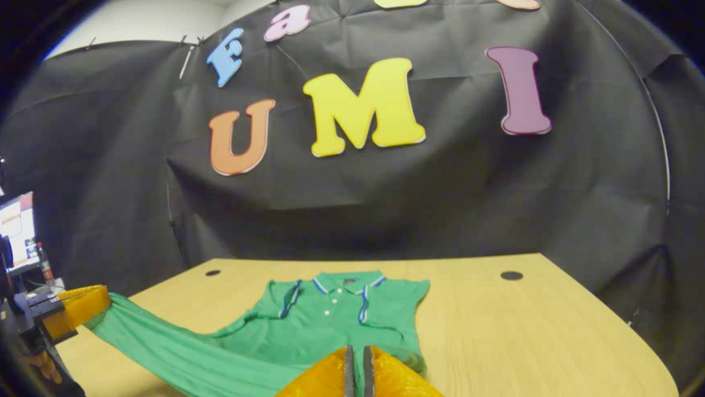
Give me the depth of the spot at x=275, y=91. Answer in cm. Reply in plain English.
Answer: Estimated at 84.1 centimeters.
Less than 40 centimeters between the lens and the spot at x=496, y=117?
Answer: no
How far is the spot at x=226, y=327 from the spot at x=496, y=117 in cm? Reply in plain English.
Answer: About 82.8 centimeters apart.
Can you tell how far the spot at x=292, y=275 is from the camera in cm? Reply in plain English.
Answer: I'd say 67.4 centimeters.
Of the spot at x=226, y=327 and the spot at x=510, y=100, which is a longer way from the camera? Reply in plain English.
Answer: the spot at x=510, y=100
